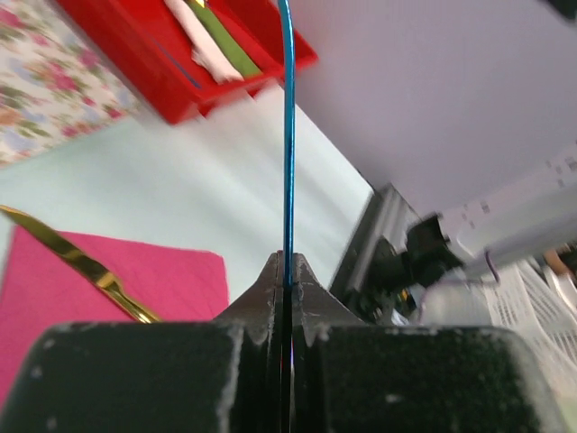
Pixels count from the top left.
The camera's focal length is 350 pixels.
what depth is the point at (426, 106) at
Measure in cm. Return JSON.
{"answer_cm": 74.0}
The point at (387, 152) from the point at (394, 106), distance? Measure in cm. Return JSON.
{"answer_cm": 10.5}
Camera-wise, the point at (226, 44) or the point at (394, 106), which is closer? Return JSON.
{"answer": "point at (226, 44)"}
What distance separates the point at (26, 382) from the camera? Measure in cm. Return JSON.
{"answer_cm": 3.1}
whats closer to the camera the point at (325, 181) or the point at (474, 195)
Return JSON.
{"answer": "point at (325, 181)"}
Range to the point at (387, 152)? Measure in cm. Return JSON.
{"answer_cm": 81.8}
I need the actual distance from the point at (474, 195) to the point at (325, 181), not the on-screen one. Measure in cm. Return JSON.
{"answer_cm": 37.0}
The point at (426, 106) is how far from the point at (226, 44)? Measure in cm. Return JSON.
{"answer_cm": 42.5}
